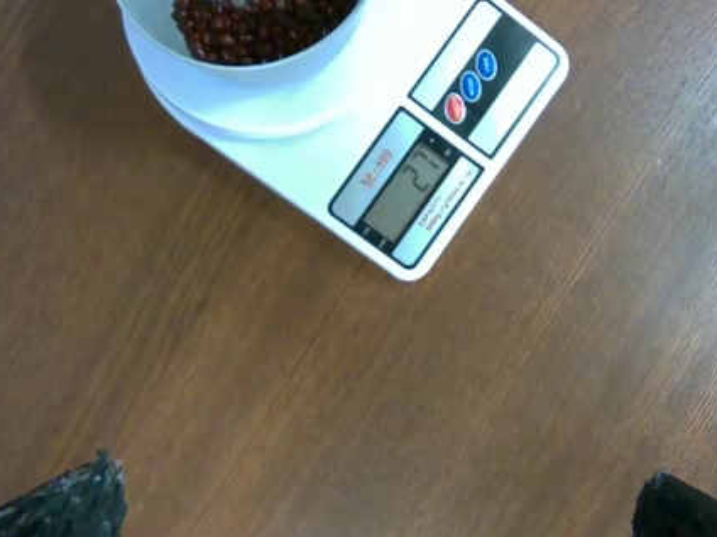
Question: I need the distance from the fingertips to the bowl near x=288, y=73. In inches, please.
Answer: 8.5 in.

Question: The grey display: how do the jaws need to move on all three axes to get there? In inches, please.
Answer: Right: 0.5 in, up: 0.0 in, forward: 8.6 in.

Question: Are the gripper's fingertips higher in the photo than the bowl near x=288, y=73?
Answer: No.

